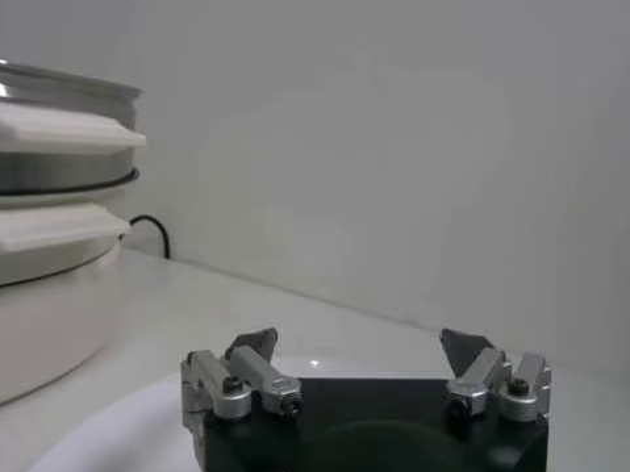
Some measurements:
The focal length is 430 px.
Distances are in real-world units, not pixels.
### Please estimate how far pixel [566, 80] lies from pixel [386, 88].
Somewhere around 185 mm.

### Could you estimate how far pixel [393, 86] is from the camera?
478 mm or so.

### distance from camera to pixel [428, 112]?
Pixel [428, 112] sits about 471 mm away.

### hey which is further back, pixel [366, 29] or pixel [372, 416]
Pixel [366, 29] is the farther one.

### What's farther from the viewpoint: pixel [272, 24] or pixel [566, 80]?
Looks like pixel [272, 24].

### Camera-to-pixel [386, 88] range?
It's 482 mm away.

### I want to know how far pixel [372, 416] is from pixel [366, 29].
About 444 mm, straight-line.

### how far is pixel [428, 112] from pixel [272, 24] in real life
About 213 mm apart.

